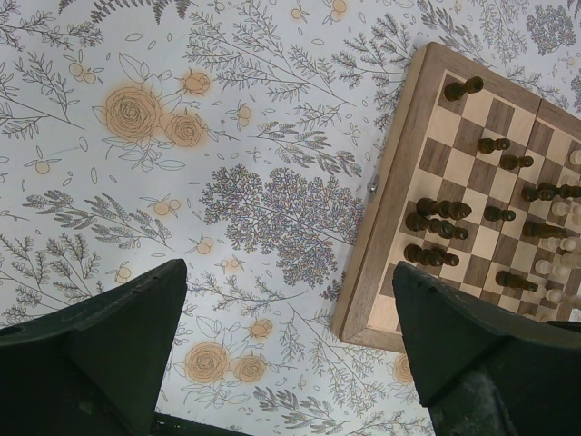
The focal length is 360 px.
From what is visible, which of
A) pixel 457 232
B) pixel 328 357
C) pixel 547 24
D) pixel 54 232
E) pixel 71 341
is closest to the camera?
pixel 71 341

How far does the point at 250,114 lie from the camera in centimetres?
30.3

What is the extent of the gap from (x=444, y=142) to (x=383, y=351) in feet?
0.723

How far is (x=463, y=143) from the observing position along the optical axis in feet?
1.117

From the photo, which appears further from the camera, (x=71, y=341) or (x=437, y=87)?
(x=437, y=87)

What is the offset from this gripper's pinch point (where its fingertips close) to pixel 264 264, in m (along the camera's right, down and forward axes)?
(-0.023, 0.020, 0.172)

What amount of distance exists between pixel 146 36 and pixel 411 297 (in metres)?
0.275

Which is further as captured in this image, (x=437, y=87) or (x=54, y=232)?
(x=437, y=87)

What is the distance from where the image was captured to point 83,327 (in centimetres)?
7.7

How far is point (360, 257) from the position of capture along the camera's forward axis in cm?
32.9

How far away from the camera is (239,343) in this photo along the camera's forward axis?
1.057 feet

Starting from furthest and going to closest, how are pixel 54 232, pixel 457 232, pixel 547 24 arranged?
pixel 547 24, pixel 457 232, pixel 54 232

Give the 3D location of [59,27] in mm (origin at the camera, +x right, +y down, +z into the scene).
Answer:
(-170, -141, 256)

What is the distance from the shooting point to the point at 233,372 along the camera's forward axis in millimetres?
324

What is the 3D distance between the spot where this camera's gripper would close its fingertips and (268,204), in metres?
0.171

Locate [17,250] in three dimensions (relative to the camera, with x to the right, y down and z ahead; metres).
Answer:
(-0.206, 0.022, 0.263)

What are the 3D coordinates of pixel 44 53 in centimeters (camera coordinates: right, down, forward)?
(-18.0, -12.2, 25.5)

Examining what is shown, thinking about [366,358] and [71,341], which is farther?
[366,358]

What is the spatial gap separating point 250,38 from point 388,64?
13.4 centimetres

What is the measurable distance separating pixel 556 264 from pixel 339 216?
0.265 meters

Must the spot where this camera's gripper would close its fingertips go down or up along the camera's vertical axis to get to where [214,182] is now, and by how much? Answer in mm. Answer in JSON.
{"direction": "up", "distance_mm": 52}

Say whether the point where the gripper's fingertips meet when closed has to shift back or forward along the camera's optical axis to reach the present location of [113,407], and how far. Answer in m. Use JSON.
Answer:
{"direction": "back", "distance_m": 0.060}

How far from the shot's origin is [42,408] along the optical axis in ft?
0.215

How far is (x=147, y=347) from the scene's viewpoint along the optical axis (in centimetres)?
11.0

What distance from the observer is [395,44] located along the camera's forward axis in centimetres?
33.6

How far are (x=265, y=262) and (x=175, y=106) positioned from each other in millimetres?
152

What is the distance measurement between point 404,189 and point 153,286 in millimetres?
265
